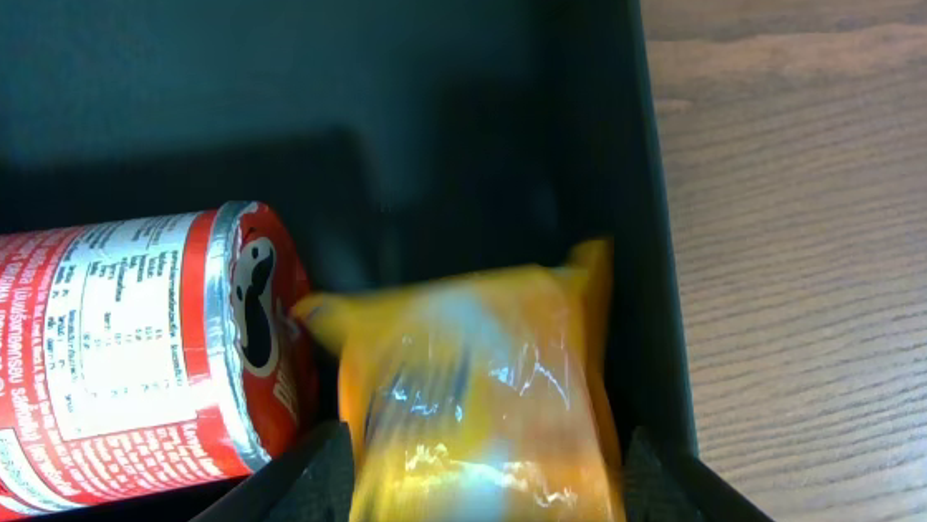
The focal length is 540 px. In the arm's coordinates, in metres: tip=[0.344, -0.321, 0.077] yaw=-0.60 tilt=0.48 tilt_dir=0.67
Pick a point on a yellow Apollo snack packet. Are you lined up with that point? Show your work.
Yellow Apollo snack packet: pixel (475, 410)
Spot straight below the gripper: (469, 426)
Gap right in the image: about 0.001 m
Gap up in the image: about 0.003 m
Image right, in the arm's axes = (cos(yaw), sin(yaw)) = (cos(-0.60), sin(-0.60)) = (0.825, -0.565)
Image up, in the arm's axes = (-sin(yaw), cos(yaw)) = (0.565, 0.825)
Move = gap right * image right + gap up * image up = 0.001 * (0.825, -0.565) + 0.003 * (0.565, 0.825) = (0.003, 0.002) m
Target = tip + move = (0.344, -0.321) + (0.003, 0.002) = (0.347, -0.319) m
Distance to move = sqrt(0.003^2 + 0.002^2) = 0.004 m
Lined up (within 0.02 m)? 0.004 < 0.02, so yes
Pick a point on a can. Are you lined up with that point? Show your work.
Can: pixel (134, 378)
Spot straight below the gripper: (469, 426)
Gap right in the image: about -0.062 m
Gap up in the image: about 0.011 m
Image right, in the arm's axes = (cos(yaw), sin(yaw)) = (cos(-0.60), sin(-0.60)) = (0.825, -0.565)
Image up, in the arm's axes = (-sin(yaw), cos(yaw)) = (0.565, 0.825)
Move = gap right * image right + gap up * image up = -0.062 * (0.825, -0.565) + 0.011 * (0.565, 0.825) = (-0.045, 0.044) m
Target = tip + move = (0.344, -0.321) + (-0.045, 0.044) = (0.299, -0.277) m
Distance to move = sqrt((-0.045)^2 + 0.044^2) = 0.063 m
Lined up (within 0.02 m)? 0.063 >= 0.02, so no
